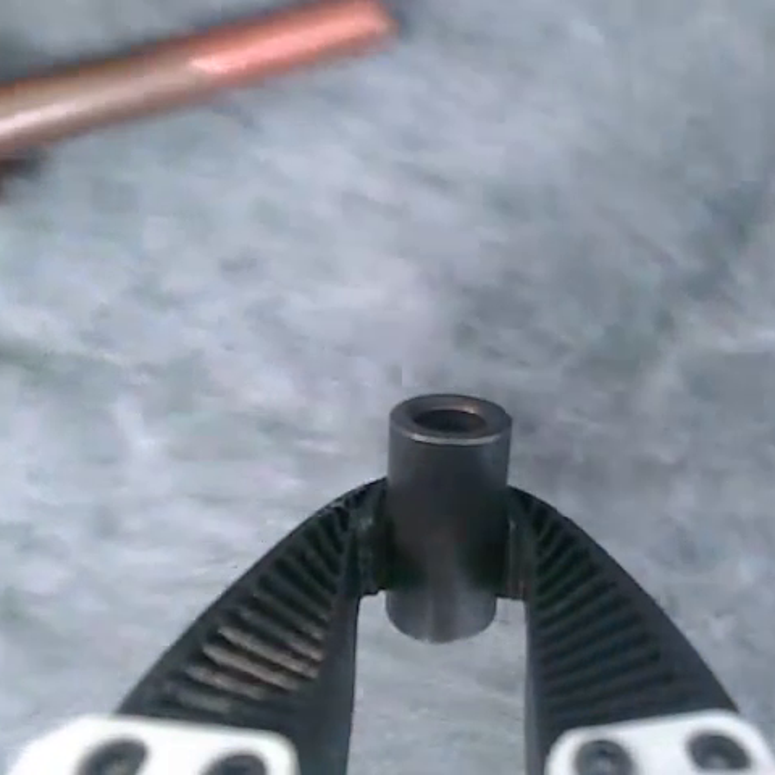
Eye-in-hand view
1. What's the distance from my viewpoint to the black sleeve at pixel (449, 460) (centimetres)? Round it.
11 centimeters
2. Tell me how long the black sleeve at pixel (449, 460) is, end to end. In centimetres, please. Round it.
4 centimeters
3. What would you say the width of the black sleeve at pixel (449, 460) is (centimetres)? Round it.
2 centimeters
